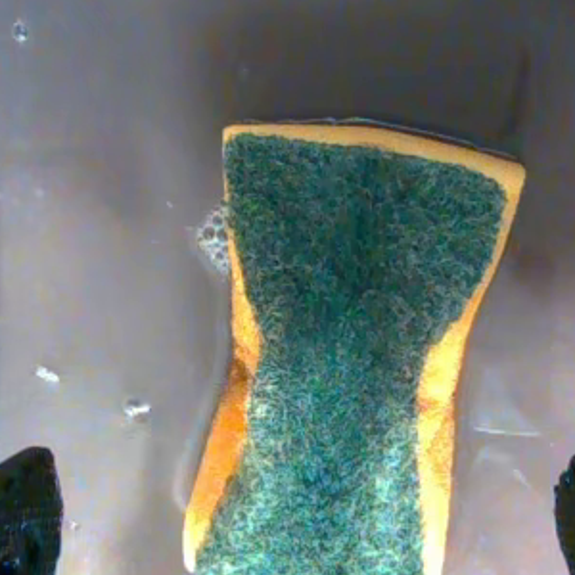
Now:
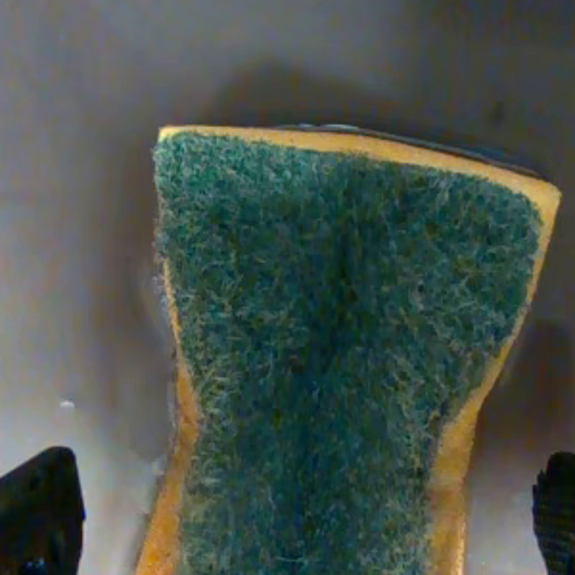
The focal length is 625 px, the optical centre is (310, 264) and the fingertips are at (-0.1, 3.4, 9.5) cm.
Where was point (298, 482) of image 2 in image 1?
[329, 389]
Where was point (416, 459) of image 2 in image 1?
[407, 370]
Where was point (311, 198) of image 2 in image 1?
[338, 181]
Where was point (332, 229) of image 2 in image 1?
[353, 203]
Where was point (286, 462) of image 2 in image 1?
[321, 375]
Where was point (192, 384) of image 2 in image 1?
[255, 317]
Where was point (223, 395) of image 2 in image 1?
[279, 326]
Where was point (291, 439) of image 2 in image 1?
[324, 358]
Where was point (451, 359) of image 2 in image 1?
[435, 299]
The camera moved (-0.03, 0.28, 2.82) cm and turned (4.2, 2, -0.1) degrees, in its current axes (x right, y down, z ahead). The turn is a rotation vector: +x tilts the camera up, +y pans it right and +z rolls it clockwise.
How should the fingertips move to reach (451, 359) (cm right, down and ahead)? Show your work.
In image 1: (435, 299)
Lens distortion: small
Corrected for the turn = (435, 299) rotated by (-4.2, -2, 0.1) degrees = (413, 345)
Parallax in x = 413 - 451 = -38 px
Pixels from centre = 413 - 310 = 103 px
Depth = (focal length * move right - pixels from centre * move ahead) / parallax = (625 * (-0.03) - 103 * 2.82) / (-38) = (-18.75 - 290.46) / (-38) = -309.21 / (-38) = 8.1 cm
Right of the camera = (x - centre x) * depth / focal length = (451 - 310) * 8.1 / 625 = 1.8 cm
Down from the camera = (y - centre y) * depth / focal length = (359 - 264) * 8.1 / 625 = 1.2 cm
Offset = (right, down, depth) - fingertips = (1.8, 1.2, 8.1) - (-0.1, 3.4, 9.5) = (1.9, -2.2, -1.4) cm
If I closed now, would that point be between the fingertips? no
